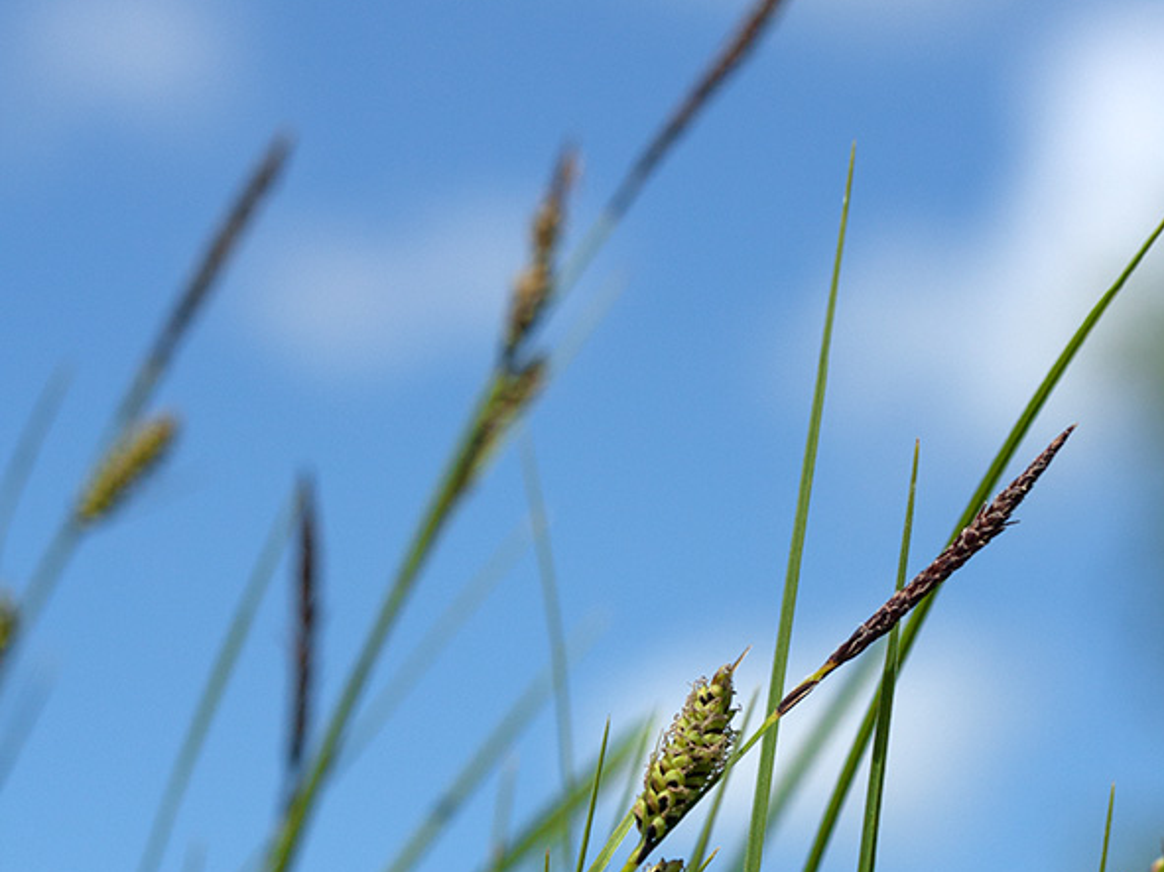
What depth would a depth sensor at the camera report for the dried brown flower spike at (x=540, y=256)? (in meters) roughly 0.292 m
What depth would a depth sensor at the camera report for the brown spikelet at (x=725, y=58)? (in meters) roughly 0.283 m
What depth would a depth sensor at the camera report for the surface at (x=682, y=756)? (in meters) roughly 0.181 m
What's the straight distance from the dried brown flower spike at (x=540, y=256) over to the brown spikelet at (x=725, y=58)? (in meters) roughly 0.029 m
